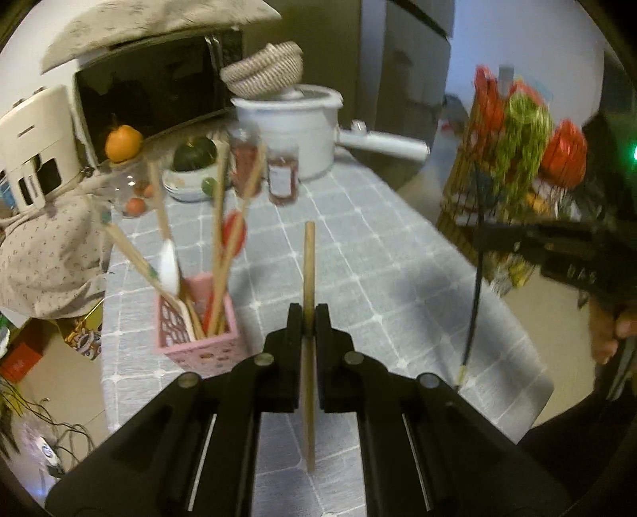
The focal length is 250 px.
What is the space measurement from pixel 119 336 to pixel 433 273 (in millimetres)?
478

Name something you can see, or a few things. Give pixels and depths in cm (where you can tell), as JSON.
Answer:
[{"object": "long handle", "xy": [386, 144], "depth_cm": 46.3}, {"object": "thin black chopstick", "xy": [475, 302]}, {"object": "white grid", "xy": [358, 254], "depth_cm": 37.5}]

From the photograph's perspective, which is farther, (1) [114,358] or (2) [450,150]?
(2) [450,150]

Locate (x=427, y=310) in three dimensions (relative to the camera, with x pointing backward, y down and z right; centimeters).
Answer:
(-30.2, 8.2, 16.5)

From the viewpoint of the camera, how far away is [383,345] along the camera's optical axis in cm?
27.0

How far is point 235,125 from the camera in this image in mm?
388

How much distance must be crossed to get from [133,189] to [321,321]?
1.670ft

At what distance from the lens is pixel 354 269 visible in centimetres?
35.5

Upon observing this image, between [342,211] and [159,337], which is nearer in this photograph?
[159,337]

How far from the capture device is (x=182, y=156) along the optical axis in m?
0.420

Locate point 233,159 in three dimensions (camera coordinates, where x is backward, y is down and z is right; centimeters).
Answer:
(-41.4, -16.8, -13.6)

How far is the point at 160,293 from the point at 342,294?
0.226m

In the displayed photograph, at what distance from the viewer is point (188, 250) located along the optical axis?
371mm

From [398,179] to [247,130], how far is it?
2.694 feet

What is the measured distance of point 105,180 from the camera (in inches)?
16.54

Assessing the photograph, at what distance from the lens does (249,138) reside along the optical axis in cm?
39.1

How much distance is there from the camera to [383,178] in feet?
2.852
